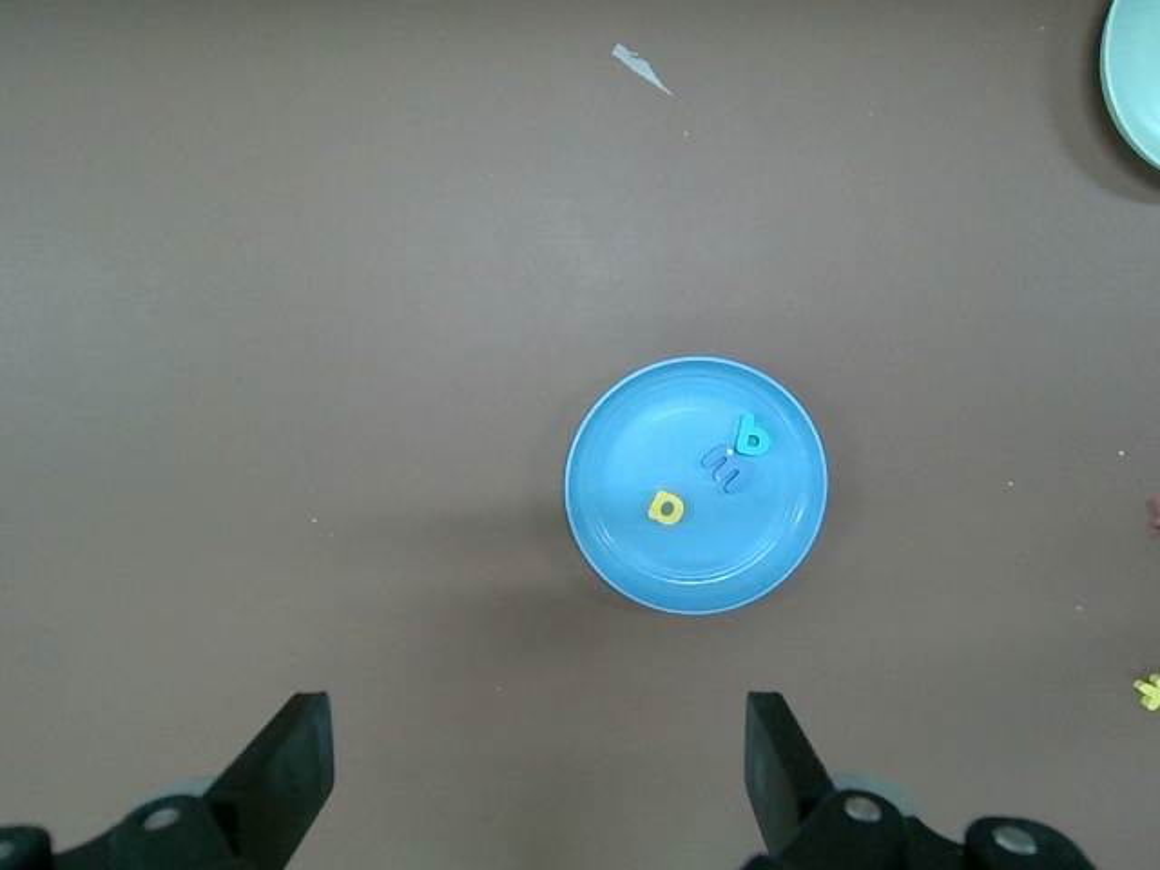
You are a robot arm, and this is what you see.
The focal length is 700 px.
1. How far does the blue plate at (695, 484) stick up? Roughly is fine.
0.02m
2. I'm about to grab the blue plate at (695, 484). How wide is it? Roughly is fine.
0.20m
